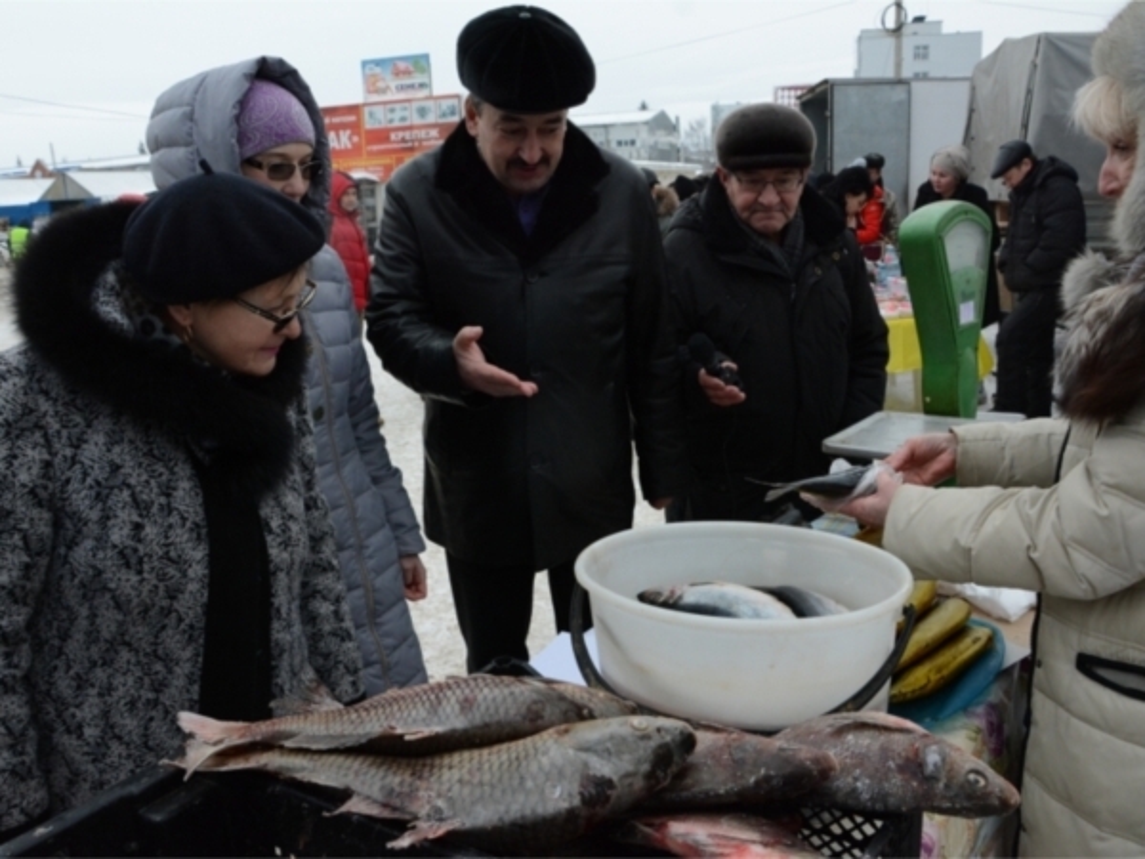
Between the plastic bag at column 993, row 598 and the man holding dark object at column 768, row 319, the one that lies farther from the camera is the man holding dark object.
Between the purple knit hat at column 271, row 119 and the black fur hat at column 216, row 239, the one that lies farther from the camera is the purple knit hat.
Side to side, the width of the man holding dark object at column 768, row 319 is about 46 cm.
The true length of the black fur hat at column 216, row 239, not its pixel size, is 28 cm.
